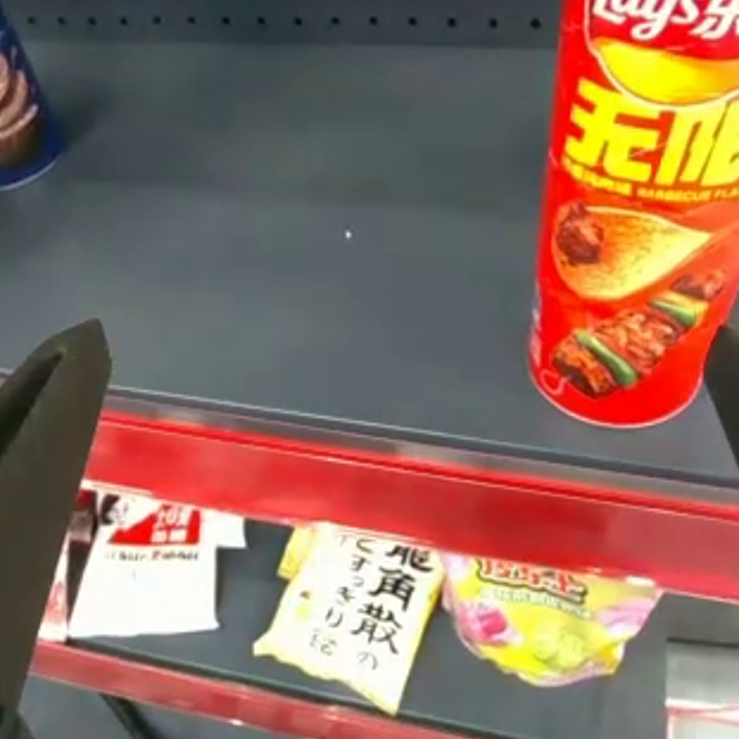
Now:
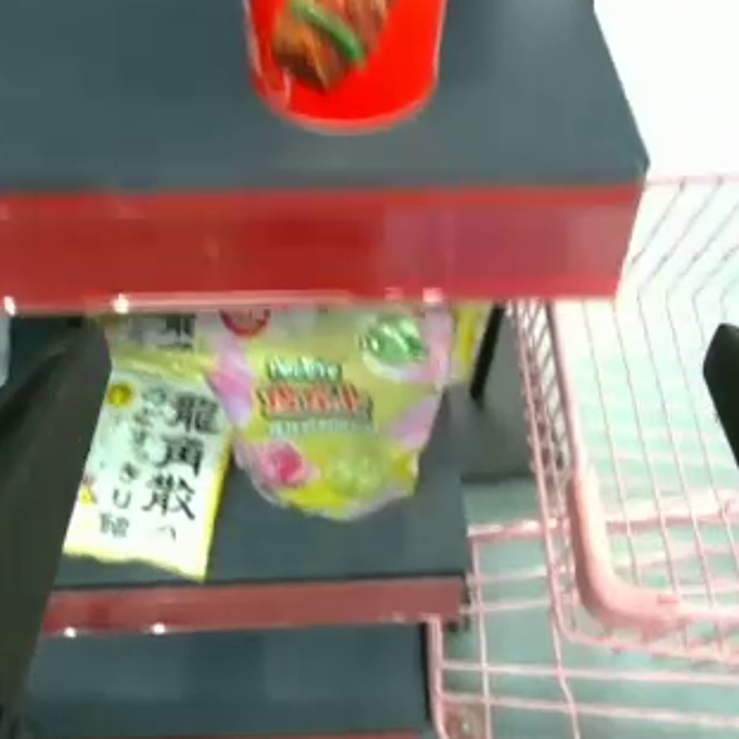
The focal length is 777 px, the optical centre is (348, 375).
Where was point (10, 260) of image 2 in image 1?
[307, 490]
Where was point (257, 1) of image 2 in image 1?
[547, 325]
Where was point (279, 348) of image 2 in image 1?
hidden
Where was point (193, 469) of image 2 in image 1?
[402, 603]
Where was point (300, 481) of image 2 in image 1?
[503, 641]
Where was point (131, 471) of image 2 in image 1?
[347, 595]
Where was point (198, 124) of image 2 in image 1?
[477, 399]
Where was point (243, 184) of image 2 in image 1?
[509, 464]
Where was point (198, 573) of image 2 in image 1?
[392, 705]
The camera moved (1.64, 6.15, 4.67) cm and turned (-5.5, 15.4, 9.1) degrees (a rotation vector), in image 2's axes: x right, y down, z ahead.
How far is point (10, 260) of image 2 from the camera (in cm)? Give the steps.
In image 1: (307, 490)
Lens distortion: small
Without the rotation = (307, 490) rotated by (5.5, -15.4, -9.1) degrees = (106, 441)
Shift in y = 441 - 260 = 181 px
Pixels from centre = 441 - 375 = 66 px
Depth = (focal length * move down - pixels from centre * move ahead) / shift = (777 * 6.15 - 66 * 4.67) / 181 = (4778.55 - 308.22) / 181 = 4470.33 / 181 = 24.7 cm
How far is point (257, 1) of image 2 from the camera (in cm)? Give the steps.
In image 1: (547, 325)
Lens distortion: small
Without the rotation = (547, 325) rotated by (5.5, -15.4, -9.1) degrees = (320, 238)
Shift in y = 238 - 1 = 237 px
Pixels from centre = 238 - 375 = -137 px
Depth = (focal length * move down - pixels from centre * move ahead) / shift = (777 * 6.15 - (-137) * 4.67) / 237 = (4778.55 - (-639.79)) / 237 = 5418.34 / 237 = 22.9 cm
